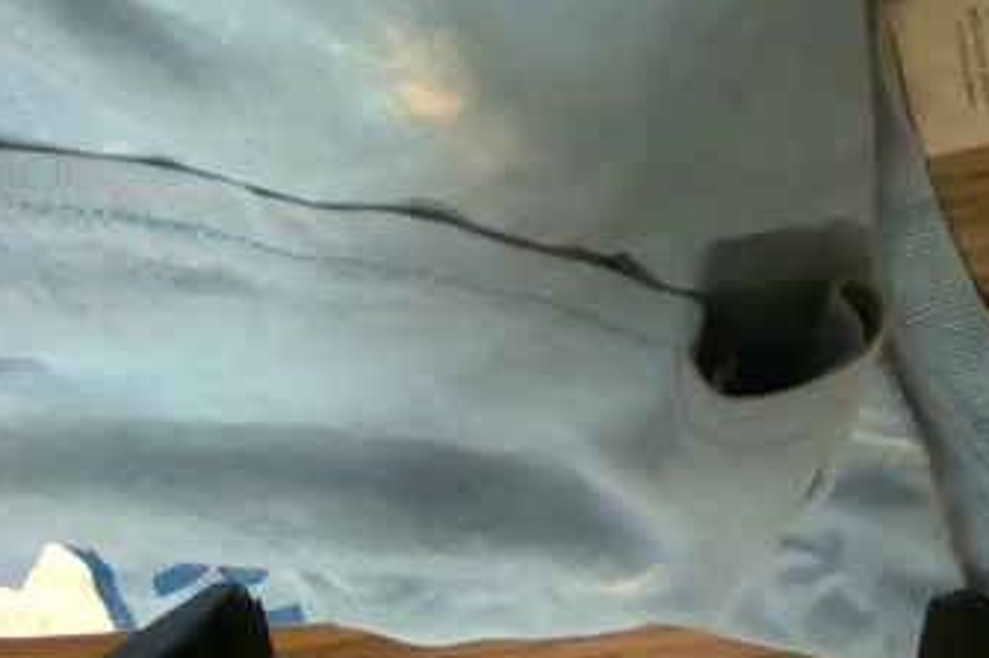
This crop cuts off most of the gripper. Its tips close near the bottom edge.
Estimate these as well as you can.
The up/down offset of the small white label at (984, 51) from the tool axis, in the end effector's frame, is 45 millimeters up.
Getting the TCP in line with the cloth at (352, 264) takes 39 millimeters left and 10 millimeters up.
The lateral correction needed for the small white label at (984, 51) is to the right.
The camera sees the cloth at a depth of 156 millimeters.
